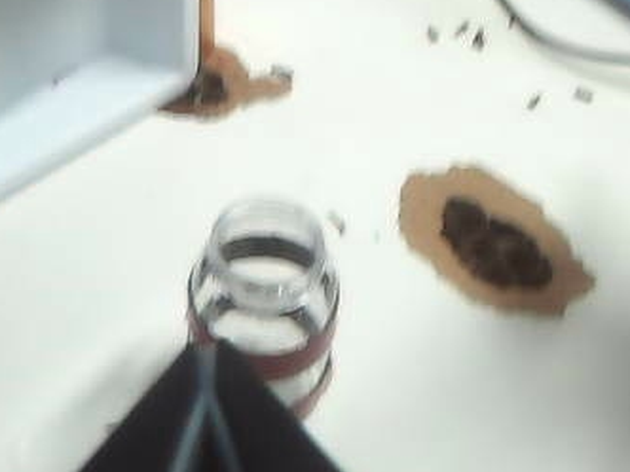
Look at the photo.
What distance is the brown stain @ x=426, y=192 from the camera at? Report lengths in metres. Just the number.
0.524
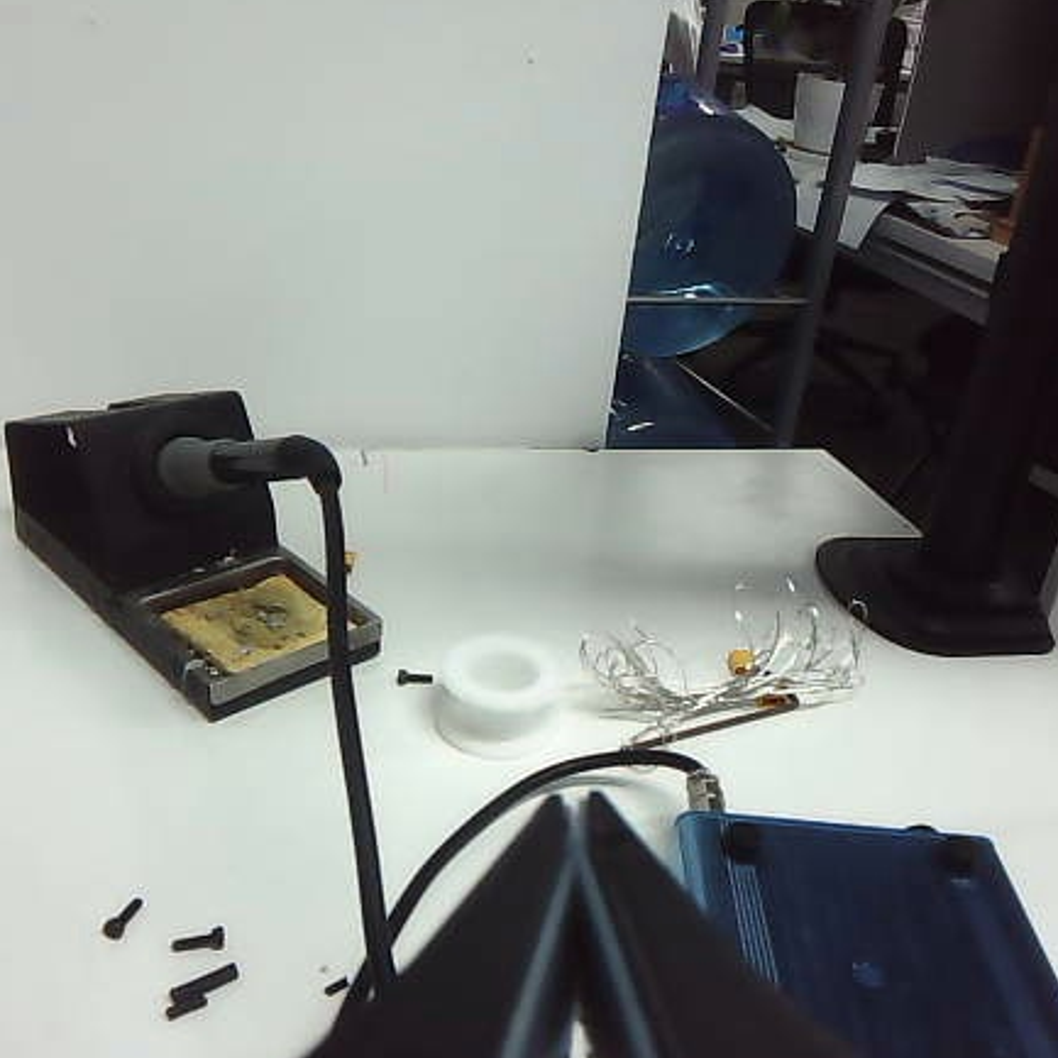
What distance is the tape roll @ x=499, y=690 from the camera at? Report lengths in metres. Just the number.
0.402
